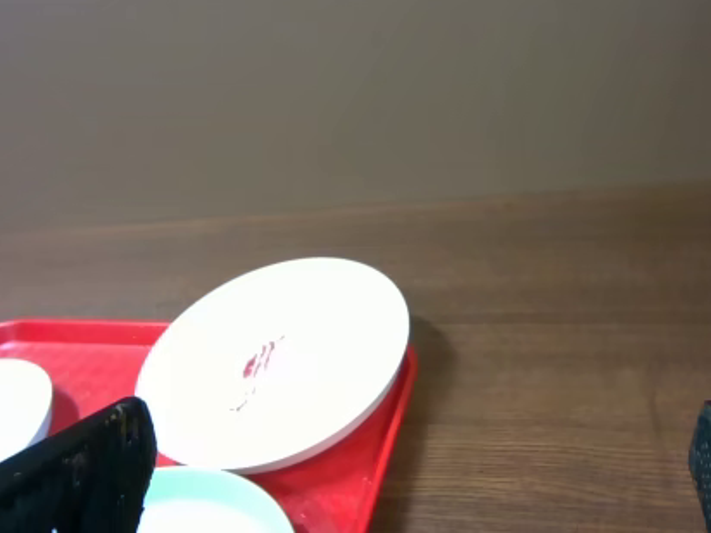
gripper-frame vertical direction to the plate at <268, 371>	down
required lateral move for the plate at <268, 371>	left
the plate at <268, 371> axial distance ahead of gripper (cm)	23.5
